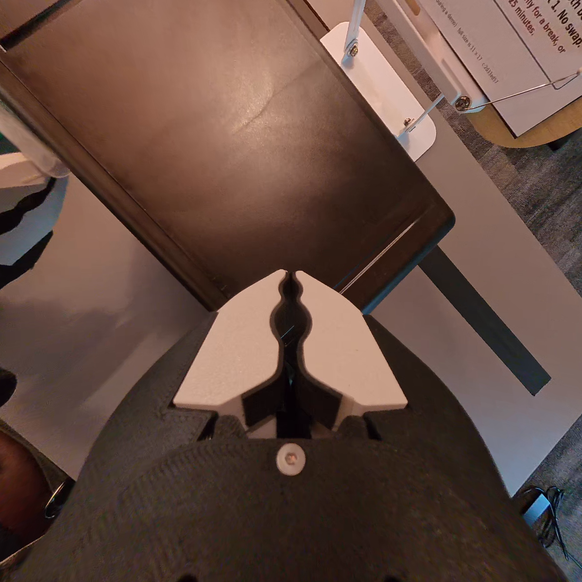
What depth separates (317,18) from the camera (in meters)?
0.37

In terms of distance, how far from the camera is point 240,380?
0.07m

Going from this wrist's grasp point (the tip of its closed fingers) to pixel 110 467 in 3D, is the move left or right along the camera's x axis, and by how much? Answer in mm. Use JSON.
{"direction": "left", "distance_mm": 38}

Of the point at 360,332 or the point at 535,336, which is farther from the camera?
the point at 535,336

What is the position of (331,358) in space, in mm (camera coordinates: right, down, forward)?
(13, 21, 77)

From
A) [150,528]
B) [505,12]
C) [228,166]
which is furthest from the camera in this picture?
[505,12]

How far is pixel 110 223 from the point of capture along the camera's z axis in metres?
0.33

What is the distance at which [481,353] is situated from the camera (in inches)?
16.13

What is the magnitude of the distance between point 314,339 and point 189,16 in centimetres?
19.5

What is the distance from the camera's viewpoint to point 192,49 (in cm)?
14.0

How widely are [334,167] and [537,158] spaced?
1.75 meters

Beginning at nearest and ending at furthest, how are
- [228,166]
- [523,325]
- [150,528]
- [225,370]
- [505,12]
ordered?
[150,528] < [225,370] < [228,166] < [505,12] < [523,325]

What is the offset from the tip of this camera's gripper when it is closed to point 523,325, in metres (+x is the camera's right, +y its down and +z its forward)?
(0.401, 0.067, 0.275)

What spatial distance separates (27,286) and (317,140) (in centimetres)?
40.3

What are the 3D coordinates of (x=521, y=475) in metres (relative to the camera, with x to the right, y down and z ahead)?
(0.398, 0.319, 0.422)

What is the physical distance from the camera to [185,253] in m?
0.14

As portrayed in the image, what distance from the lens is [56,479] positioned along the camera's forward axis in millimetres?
346

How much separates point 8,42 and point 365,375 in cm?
23.3

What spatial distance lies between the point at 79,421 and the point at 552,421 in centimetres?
75.1

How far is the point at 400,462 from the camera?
50 mm

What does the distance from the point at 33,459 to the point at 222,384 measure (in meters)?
0.48

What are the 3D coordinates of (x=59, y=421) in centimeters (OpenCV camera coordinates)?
(-30.5, 17.3, 32.2)

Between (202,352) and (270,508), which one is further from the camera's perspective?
(202,352)

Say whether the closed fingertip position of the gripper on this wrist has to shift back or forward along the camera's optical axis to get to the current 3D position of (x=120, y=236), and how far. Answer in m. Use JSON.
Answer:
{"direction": "forward", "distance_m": 0.185}

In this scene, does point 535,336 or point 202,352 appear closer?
point 202,352

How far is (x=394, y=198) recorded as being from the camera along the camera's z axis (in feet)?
0.51

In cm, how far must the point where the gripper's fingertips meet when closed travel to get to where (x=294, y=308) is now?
1.9
